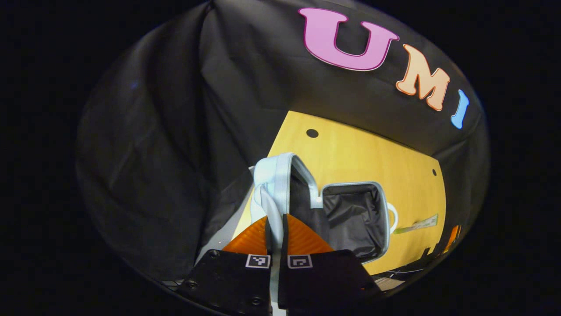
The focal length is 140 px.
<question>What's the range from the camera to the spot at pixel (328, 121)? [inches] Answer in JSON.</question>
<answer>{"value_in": 14.6}</answer>
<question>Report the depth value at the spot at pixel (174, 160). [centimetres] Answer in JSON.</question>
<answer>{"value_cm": 40.0}</answer>
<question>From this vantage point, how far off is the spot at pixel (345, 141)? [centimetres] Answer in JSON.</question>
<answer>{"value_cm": 32.6}</answer>
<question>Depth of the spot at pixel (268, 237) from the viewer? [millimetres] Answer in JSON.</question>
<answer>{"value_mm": 93}</answer>
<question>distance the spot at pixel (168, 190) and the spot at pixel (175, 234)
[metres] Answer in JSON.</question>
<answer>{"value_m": 0.263}</answer>
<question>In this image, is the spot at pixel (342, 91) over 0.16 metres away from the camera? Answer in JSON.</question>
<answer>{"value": true}</answer>
